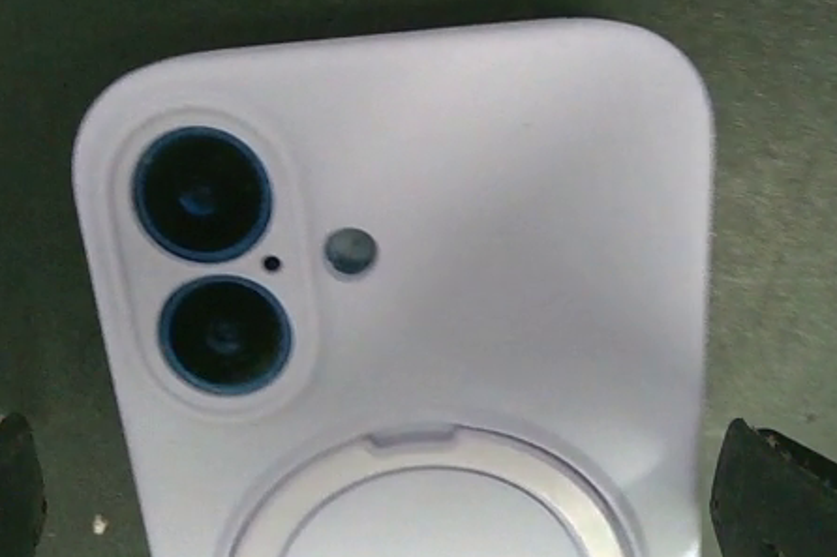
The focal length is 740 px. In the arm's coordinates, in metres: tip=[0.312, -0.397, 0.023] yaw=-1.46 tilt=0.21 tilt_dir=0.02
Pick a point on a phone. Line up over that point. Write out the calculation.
Phone: pixel (398, 267)
Going straight down, the gripper lands at: (378, 465)
Gap right in the picture ≈ 0.003 m
Gap up in the picture ≈ 0.027 m
Picture right, in the arm's axes = (cos(yaw), sin(yaw)) = (cos(-1.46), sin(-1.46)) = (0.111, -0.994)
Picture up, in the arm's axes = (-sin(yaw), cos(yaw)) = (0.994, 0.111)
Move = gap right × picture right + gap up × picture up = 0.003 × (0.111, -0.994) + 0.027 × (0.994, 0.111) = (0.027, 0.000) m
Goal = tip + move = (0.312, -0.397) + (0.027, 0.000) = (0.339, -0.397) m
Length of the move = √(0.027² + 0.000²) = 0.027 m
Already lined up (within 0.02 m)? 0.027 ≥ 0.02, so no
